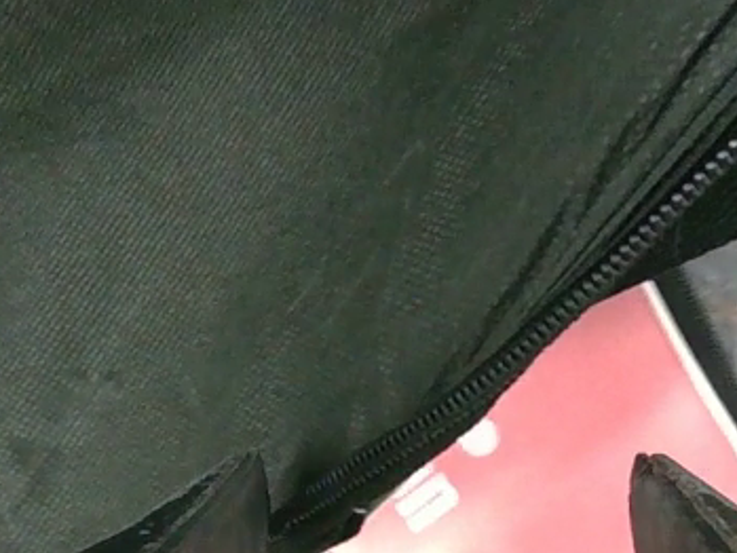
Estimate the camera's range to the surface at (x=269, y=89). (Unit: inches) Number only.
9.3
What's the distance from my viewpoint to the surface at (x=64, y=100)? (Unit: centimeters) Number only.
23.4
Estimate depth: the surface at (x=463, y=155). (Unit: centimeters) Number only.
22.0
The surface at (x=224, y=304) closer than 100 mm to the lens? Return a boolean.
false
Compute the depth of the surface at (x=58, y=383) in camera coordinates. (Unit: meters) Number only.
0.236
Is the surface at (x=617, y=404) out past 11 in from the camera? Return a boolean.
false
